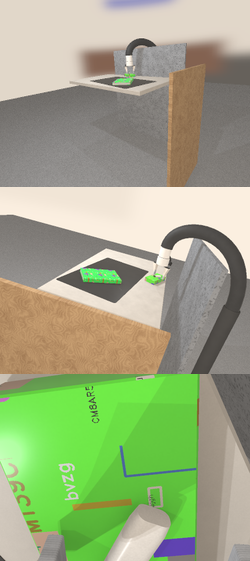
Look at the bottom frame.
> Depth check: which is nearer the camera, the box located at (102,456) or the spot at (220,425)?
Looks like the box located at (102,456).
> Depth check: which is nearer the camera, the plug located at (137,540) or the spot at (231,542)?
Looks like the plug located at (137,540).
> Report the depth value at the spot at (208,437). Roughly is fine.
Roughly 11cm from the viewpoint.
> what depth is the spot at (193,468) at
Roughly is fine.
The depth is 9cm.
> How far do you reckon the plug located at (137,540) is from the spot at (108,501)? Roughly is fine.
Close to 2cm.
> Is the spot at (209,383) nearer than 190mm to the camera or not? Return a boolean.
true
